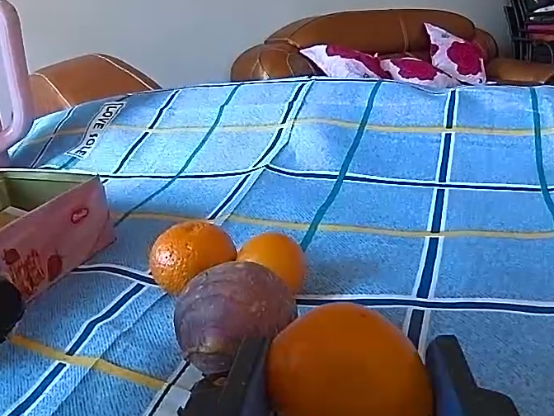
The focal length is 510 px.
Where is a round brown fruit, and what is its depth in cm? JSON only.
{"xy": [232, 303], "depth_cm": 18.0}
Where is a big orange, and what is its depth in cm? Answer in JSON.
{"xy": [346, 380], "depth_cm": 10.4}
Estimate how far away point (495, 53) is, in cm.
351.3
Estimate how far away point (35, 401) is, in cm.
18.0
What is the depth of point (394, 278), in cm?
26.6
